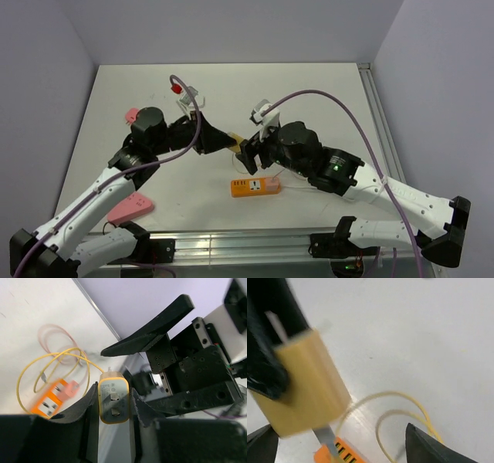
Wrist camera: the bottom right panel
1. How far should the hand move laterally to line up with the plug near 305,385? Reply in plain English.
The left-right offset of the plug near 305,385 with respect to the end effector is 15 mm left.
